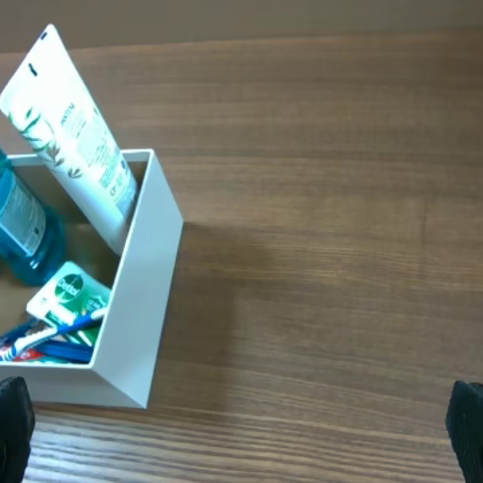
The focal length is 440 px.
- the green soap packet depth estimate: 38 centimetres
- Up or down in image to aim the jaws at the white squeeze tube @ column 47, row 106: up
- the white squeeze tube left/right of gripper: left
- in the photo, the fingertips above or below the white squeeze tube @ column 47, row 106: below
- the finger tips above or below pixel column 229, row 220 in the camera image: below
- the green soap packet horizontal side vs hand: left
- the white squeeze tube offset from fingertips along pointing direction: 21 centimetres
